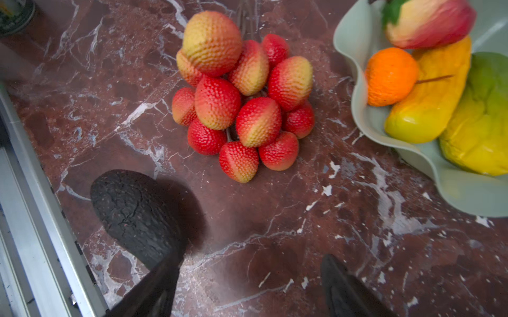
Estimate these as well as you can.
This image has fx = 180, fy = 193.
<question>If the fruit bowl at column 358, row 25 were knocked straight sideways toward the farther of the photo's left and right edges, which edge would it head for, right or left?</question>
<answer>left</answer>
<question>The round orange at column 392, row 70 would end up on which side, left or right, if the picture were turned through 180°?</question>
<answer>left</answer>
